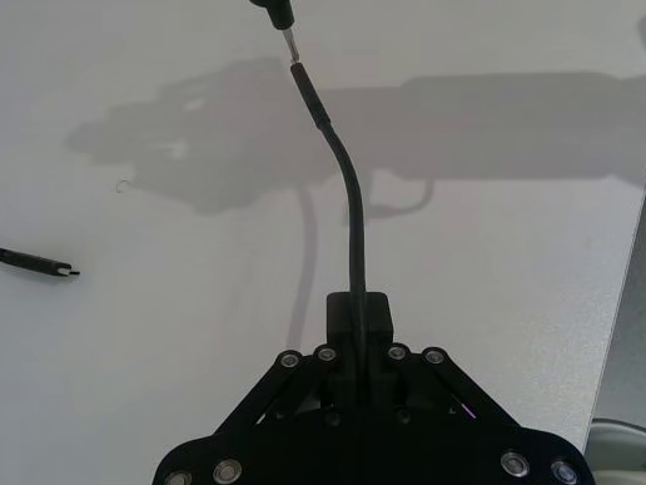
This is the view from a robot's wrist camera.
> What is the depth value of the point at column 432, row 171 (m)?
Approximately 0.252 metres
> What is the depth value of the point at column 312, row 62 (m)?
Approximately 0.301 metres
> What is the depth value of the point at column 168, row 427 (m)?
Approximately 0.213 metres
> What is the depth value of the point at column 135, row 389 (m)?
Approximately 0.224 metres
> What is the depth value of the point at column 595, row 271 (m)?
Approximately 0.218 metres
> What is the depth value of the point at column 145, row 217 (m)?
Approximately 0.267 metres
